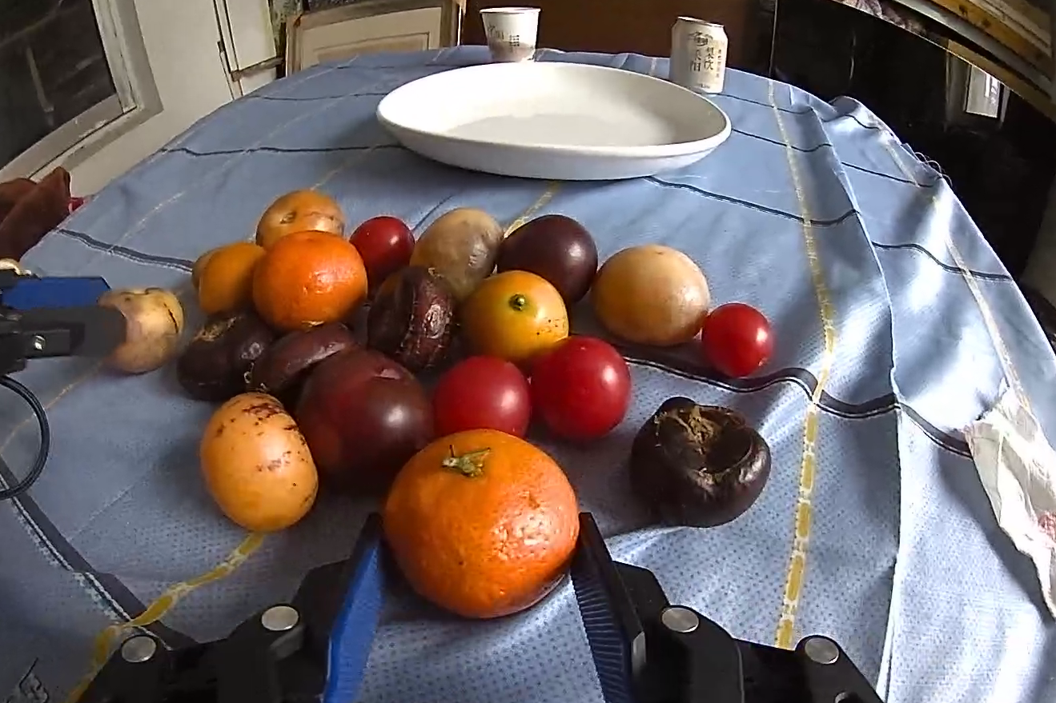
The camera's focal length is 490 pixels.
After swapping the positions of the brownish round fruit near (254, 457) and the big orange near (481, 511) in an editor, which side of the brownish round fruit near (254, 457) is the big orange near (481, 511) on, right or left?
Left
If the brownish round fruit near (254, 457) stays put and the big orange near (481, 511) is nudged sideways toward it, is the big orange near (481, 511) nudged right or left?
Left
